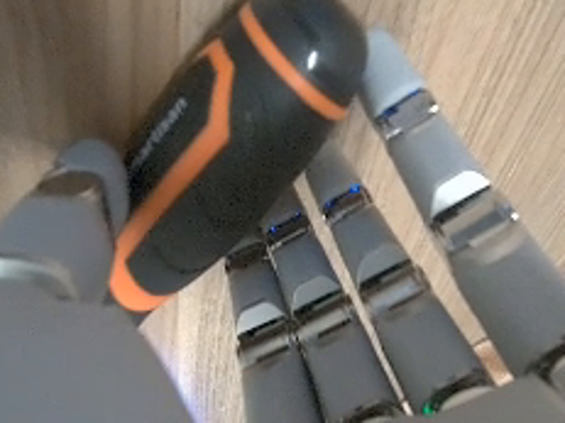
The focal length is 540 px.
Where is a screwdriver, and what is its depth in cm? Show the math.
Position in the image: (248, 108)
Opposite edges: (161, 93), (281, 195)
Apparent span = √((281 − 161)² + (195 − 93)²) = 157 px
Physical span ≈ 3.5 cm
Distance from the camera = focal length × physical span ÷ apparent span = 540 × 3.5 ÷ 157 = 12.0 cm
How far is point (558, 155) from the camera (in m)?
0.27
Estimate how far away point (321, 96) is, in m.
0.12
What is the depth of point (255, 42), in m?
0.11
